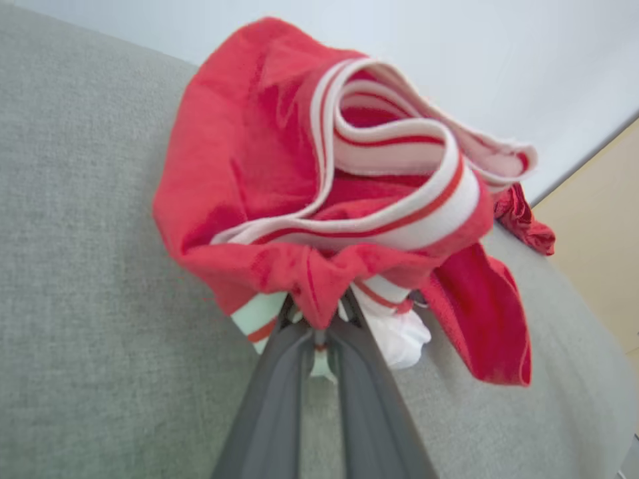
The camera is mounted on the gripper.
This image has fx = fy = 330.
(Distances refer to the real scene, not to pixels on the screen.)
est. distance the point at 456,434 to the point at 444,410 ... 0.5 in
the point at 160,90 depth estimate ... 8.7 in
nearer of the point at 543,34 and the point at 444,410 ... the point at 444,410
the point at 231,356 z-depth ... 5.0 in
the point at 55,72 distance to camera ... 7.0 in
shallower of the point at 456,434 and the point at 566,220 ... the point at 456,434
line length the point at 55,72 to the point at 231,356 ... 7.6 in
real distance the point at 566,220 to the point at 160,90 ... 54.1 in
